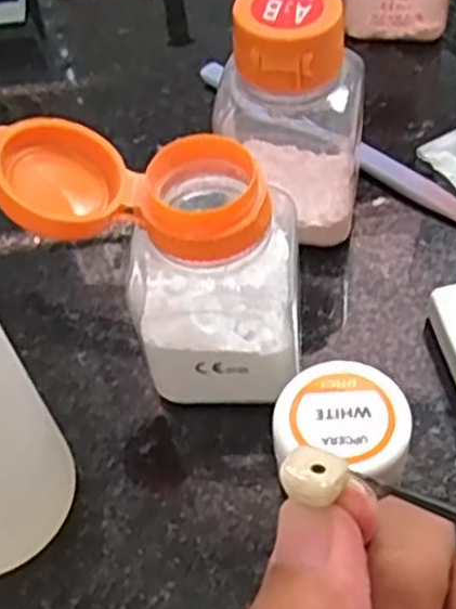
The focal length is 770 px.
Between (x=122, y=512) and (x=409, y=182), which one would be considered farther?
(x=409, y=182)

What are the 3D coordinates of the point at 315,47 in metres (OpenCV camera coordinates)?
(0.023, -0.065, 0.199)

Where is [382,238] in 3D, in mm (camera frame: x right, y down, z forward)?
(51, -21, 249)

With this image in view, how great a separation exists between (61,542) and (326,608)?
103mm

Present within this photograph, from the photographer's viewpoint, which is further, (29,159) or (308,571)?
(29,159)

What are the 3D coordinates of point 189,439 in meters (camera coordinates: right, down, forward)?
(-0.011, 0.037, 0.212)

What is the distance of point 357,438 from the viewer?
0.573 ft

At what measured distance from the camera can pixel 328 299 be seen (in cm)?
23.6

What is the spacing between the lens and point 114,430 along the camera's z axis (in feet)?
0.707

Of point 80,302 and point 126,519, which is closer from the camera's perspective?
point 126,519

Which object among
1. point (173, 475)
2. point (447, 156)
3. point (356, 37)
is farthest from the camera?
point (356, 37)

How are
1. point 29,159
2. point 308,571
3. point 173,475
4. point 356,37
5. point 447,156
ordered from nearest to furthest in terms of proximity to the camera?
point 308,571
point 29,159
point 173,475
point 447,156
point 356,37

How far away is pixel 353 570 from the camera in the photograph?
0.384 ft

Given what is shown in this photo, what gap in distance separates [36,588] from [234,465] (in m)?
0.058

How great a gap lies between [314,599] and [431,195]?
17.2 cm

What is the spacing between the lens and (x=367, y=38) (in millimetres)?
312

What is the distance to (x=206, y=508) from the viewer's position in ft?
0.650

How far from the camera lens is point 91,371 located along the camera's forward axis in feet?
0.753

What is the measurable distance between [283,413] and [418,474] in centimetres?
4.5

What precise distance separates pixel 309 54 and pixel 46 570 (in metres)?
0.147

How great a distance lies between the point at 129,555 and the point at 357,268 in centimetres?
11.2

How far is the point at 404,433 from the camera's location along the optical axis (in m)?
0.175

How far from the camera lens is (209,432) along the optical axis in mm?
212
